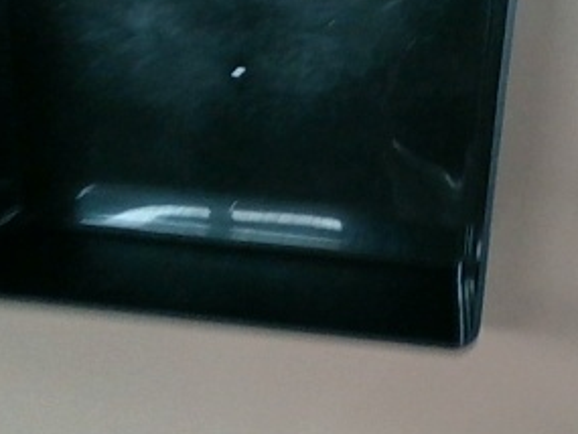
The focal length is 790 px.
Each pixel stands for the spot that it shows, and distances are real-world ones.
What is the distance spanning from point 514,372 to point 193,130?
0.266 m

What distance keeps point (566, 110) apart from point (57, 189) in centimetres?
33.7

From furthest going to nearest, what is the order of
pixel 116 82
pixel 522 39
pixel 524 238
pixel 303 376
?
pixel 303 376 → pixel 116 82 → pixel 524 238 → pixel 522 39

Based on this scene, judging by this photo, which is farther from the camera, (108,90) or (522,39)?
(108,90)

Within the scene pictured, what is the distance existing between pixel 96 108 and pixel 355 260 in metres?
0.192

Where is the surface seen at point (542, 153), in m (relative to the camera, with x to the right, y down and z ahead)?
(0.157, -0.040, 0.469)

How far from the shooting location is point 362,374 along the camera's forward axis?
0.547 metres

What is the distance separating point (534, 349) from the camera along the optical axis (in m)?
0.510

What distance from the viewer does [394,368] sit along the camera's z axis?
0.540m

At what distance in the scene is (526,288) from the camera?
49.9cm

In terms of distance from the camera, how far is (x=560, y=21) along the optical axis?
443mm

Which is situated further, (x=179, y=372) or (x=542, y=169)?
(x=179, y=372)

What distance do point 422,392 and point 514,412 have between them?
0.065 meters

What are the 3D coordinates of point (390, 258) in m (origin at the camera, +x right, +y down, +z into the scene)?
(0.068, 0.027, 0.514)

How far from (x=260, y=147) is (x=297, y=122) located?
0.096 feet

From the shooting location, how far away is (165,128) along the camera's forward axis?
0.524 m

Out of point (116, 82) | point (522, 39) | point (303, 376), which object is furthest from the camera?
point (303, 376)

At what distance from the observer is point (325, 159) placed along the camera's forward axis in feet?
1.653

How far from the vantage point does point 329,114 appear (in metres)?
0.494

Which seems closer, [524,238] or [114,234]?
[524,238]

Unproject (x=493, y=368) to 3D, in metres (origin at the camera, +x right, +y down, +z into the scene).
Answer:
(0.140, 0.103, 0.522)

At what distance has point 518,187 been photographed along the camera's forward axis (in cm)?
47.9

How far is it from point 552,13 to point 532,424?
0.280 meters
